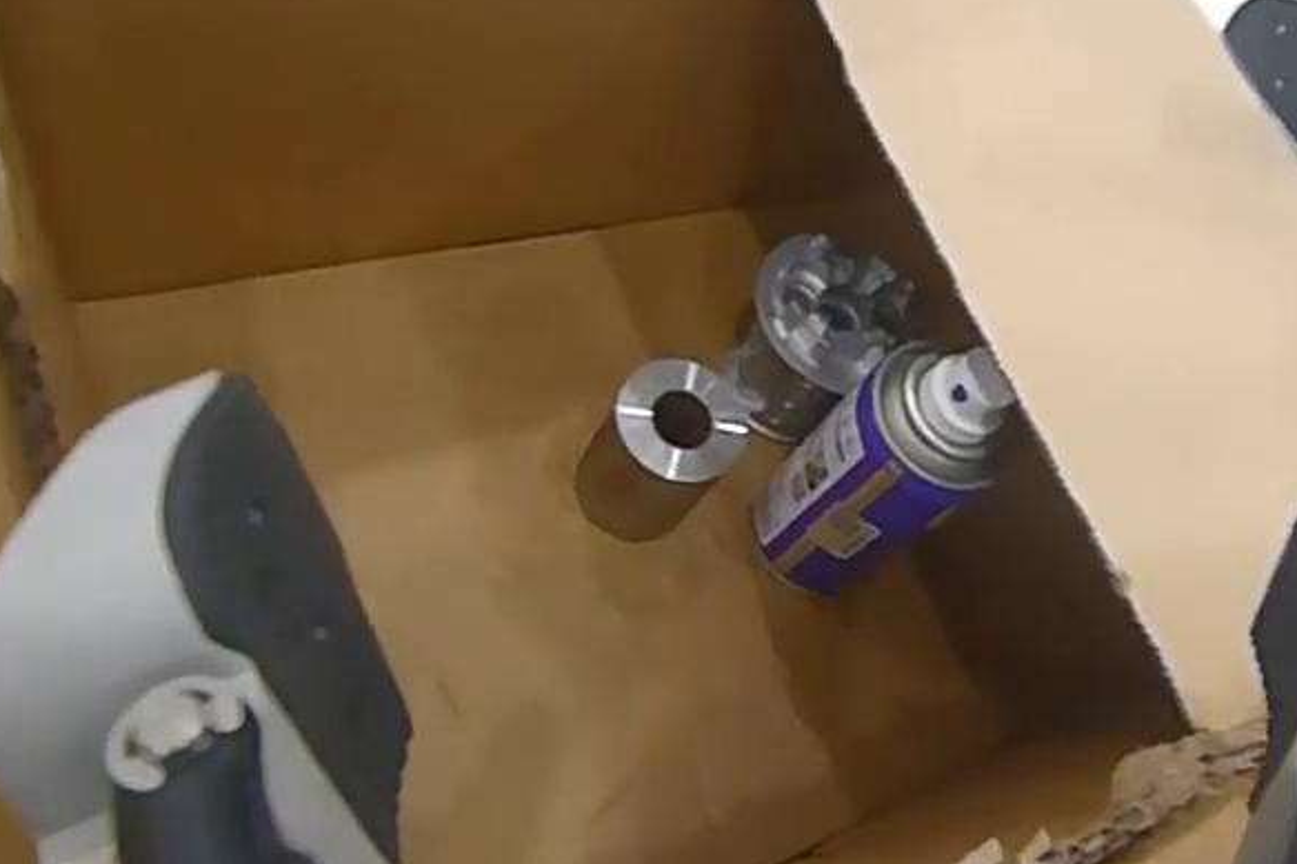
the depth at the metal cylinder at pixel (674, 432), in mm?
312 mm
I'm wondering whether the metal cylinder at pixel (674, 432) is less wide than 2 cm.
nope
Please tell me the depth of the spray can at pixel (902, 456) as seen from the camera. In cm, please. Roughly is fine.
27 cm
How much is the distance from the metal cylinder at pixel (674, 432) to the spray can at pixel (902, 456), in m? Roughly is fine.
0.08 m
